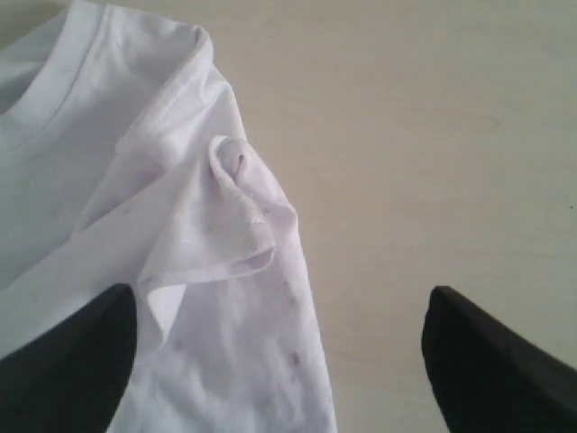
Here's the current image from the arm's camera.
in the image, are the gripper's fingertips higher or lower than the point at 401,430 Higher.
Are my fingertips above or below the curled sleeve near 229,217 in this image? Below.
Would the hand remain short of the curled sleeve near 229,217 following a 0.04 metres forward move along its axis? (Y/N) Y.
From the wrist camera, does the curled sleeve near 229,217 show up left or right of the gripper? Left.
